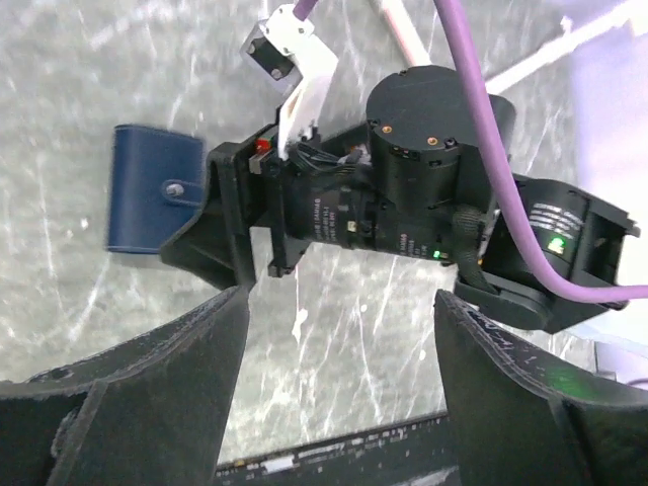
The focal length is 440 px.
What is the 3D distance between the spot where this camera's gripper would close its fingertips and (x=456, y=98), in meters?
0.115

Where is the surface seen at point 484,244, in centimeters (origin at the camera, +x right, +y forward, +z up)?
(9.0, 23.7, -0.1)

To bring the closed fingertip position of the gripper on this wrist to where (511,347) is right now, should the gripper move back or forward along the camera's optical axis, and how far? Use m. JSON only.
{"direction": "back", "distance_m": 0.058}

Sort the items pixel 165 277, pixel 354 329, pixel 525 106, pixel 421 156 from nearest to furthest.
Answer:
pixel 421 156, pixel 165 277, pixel 354 329, pixel 525 106

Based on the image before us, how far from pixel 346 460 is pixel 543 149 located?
1.978 feet

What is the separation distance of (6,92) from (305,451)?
405 mm

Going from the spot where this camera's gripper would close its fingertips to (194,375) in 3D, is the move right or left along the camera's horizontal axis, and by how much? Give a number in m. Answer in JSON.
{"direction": "left", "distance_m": 0.036}

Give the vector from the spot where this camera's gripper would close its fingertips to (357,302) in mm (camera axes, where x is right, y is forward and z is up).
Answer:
(34, 345, -49)

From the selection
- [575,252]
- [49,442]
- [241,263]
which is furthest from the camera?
[241,263]

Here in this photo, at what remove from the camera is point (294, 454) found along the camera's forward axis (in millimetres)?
434

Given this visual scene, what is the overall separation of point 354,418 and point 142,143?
345mm

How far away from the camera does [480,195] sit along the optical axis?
8.22 inches

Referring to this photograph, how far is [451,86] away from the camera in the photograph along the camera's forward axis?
20.5cm

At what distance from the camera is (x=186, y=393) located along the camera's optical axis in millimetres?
100

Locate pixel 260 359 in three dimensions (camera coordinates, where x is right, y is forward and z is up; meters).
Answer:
(-0.060, 0.430, -0.114)

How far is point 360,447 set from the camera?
0.472 meters

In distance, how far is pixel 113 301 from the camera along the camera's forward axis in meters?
0.372

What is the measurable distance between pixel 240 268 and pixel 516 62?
0.670 meters

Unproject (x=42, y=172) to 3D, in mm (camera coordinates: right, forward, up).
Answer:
(-220, 358, 55)

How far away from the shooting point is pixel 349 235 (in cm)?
27.2

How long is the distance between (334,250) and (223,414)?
36.5cm

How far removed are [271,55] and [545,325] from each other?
0.211 metres

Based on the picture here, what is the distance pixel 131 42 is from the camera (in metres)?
0.404

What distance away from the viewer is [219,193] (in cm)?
25.7

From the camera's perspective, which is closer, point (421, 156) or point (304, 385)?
point (421, 156)

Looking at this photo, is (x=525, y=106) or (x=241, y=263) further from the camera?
(x=525, y=106)

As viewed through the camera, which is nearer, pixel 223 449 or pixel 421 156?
pixel 421 156
